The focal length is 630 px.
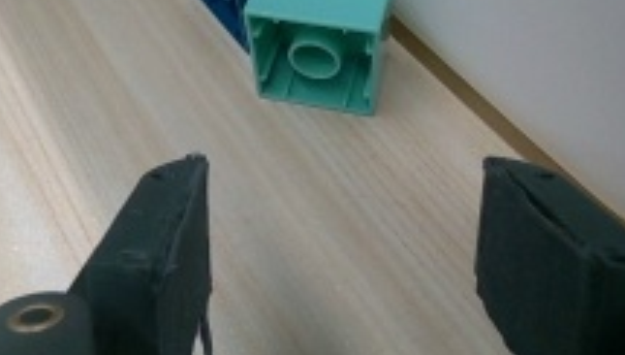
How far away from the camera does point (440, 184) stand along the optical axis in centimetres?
15.4

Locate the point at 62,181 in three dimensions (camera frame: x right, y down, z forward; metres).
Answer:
(-0.064, 0.001, 0.158)

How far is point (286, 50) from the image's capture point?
0.166 metres

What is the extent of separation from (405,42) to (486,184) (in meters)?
0.089

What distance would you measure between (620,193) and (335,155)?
6.4 cm

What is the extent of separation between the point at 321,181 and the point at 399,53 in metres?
0.046

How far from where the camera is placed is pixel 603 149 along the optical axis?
12.9cm

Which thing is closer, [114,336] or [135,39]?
[114,336]

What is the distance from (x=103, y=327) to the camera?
7.2 cm

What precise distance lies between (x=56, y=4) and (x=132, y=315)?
15.1 cm

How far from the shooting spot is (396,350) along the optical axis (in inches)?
5.26

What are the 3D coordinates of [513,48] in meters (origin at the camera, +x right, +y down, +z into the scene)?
(0.042, -0.027, 0.133)

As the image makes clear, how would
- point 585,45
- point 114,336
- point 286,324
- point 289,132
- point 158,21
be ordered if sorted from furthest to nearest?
1. point 158,21
2. point 289,132
3. point 286,324
4. point 585,45
5. point 114,336

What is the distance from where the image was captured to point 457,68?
6.08 inches

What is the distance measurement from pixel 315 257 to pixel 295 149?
0.030 meters

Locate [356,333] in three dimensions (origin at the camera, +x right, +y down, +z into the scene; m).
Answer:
(0.009, 0.033, 0.136)

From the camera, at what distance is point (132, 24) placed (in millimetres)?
186

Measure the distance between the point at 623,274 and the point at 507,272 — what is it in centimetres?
2.3

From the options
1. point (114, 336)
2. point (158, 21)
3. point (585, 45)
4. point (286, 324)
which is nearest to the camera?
point (114, 336)

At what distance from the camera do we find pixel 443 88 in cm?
16.9

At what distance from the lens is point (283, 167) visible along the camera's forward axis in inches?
6.21

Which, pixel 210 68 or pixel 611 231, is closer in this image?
pixel 611 231
